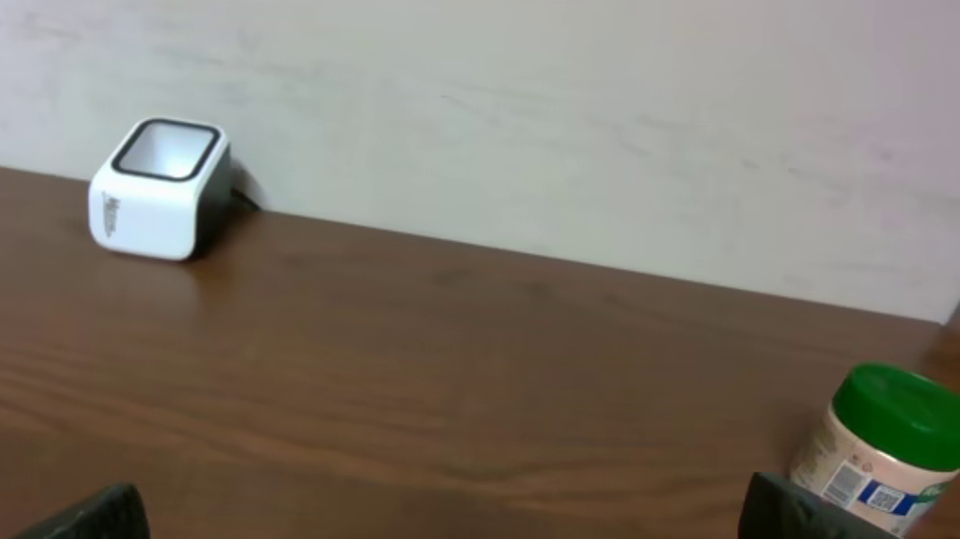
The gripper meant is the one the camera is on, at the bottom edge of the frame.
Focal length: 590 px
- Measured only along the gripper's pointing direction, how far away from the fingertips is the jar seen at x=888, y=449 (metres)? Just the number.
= 0.188
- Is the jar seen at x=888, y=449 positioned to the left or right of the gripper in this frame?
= right
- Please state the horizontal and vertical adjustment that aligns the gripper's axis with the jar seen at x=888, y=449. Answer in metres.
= 0.246 right / 0.126 down
